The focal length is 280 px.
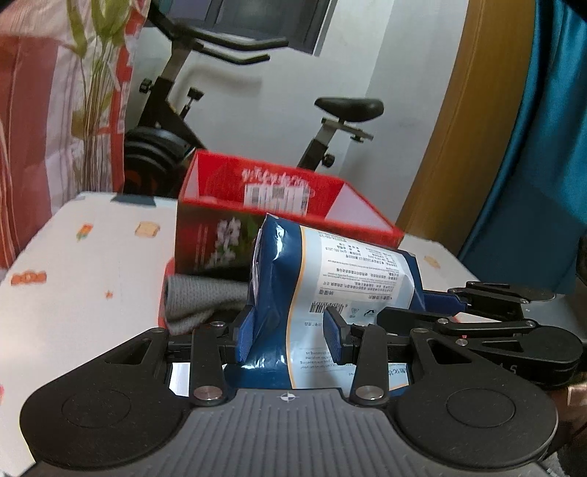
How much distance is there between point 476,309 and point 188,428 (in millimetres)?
213

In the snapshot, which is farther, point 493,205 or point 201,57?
point 201,57

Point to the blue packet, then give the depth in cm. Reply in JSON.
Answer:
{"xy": [330, 279], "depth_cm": 15.0}

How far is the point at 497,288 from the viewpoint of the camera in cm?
17.4

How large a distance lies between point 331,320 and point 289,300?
3.0 centimetres

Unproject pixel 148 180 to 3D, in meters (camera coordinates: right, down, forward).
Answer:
(-0.481, -0.224, 0.828)

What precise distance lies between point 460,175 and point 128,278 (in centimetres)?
88.0

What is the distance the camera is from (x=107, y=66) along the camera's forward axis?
402 millimetres

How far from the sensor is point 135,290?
0.302 m

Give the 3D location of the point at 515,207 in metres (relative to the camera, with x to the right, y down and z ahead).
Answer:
(0.586, -0.101, 0.525)

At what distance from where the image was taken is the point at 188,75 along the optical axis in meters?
0.915

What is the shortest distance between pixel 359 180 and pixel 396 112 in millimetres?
334

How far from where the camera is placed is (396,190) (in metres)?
0.861

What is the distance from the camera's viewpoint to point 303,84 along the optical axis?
1033mm

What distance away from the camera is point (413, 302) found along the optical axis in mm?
167

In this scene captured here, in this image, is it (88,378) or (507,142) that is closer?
(88,378)

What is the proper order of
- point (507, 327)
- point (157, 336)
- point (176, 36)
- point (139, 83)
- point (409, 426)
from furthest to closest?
1. point (139, 83)
2. point (176, 36)
3. point (507, 327)
4. point (157, 336)
5. point (409, 426)

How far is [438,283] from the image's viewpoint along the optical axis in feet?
1.772

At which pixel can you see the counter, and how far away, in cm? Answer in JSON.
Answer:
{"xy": [92, 294], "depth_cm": 27.0}
